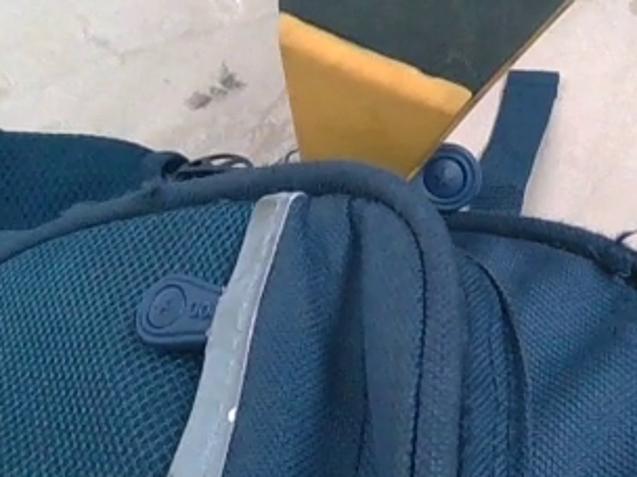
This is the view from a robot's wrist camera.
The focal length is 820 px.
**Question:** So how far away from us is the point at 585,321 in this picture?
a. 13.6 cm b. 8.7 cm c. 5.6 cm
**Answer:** a.

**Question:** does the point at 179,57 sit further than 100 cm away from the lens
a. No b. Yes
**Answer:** a.

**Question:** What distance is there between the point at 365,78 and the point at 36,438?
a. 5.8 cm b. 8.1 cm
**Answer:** b.

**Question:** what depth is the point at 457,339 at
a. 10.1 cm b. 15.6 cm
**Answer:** a.

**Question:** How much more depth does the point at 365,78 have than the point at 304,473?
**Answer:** 2.3 cm

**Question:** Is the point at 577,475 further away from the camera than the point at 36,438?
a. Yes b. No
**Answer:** b.

